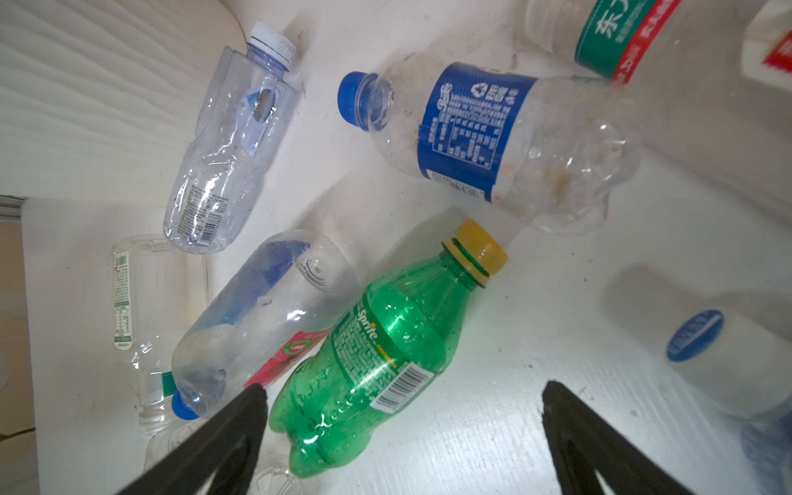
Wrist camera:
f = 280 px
the green bottle length = 16.4 cm.
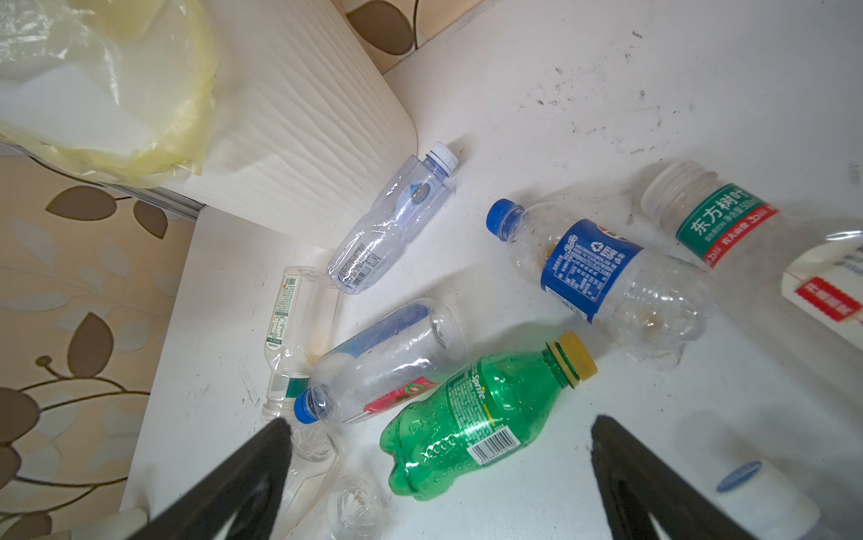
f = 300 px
the small green plastic bottle length = 15.6 cm.
